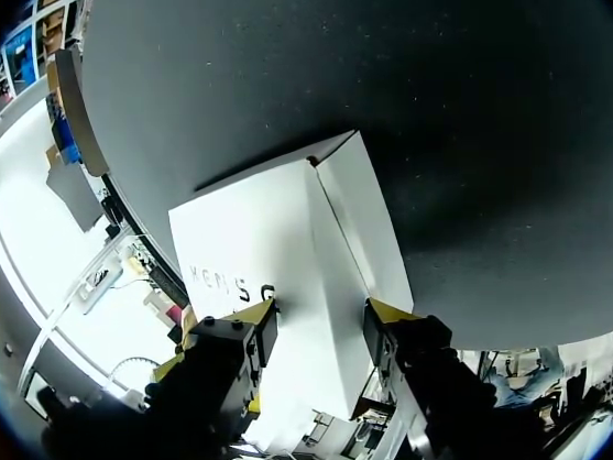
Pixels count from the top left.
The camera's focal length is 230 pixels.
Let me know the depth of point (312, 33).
0.078 m
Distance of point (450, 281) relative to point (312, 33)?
0.163 m
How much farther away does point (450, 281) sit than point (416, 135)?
0.040 m
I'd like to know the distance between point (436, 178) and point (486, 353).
1.402 m
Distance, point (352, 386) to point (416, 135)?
0.139 m
